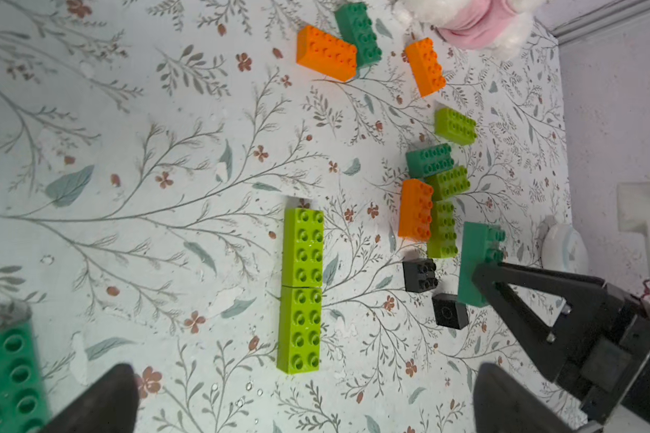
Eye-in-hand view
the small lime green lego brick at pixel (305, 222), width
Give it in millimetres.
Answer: about 35 millimetres
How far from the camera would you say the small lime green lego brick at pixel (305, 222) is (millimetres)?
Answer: about 313 millimetres
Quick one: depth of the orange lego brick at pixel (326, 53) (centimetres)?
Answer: about 34.9 centimetres
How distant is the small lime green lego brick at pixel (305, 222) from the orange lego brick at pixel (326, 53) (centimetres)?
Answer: about 15.8 centimetres
